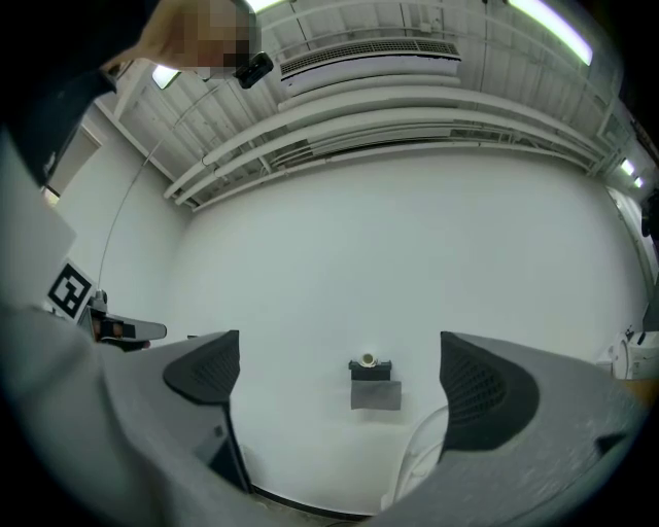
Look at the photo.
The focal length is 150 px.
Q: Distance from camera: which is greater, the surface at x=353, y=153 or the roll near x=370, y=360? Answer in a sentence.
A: Comparing the surface at x=353, y=153 with the roll near x=370, y=360, the object at greater depth is the surface at x=353, y=153.
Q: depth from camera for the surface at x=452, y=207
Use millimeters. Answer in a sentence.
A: In camera coordinates, the surface at x=452, y=207 has a depth of 773 millimetres.
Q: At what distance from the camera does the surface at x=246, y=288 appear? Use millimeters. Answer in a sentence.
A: In camera coordinates, the surface at x=246, y=288 has a depth of 950 millimetres.
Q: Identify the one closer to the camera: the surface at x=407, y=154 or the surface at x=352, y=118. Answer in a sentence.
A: Comparing how far the surface at x=407, y=154 and the surface at x=352, y=118 are from the camera, the nearer is the surface at x=352, y=118.
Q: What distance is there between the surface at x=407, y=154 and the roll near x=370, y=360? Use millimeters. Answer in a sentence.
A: From the surface at x=407, y=154 to the roll near x=370, y=360 it is 1430 millimetres.
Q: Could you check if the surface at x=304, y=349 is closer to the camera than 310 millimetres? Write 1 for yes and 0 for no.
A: 0
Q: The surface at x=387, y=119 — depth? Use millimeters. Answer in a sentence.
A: The depth of the surface at x=387, y=119 is 819 millimetres.
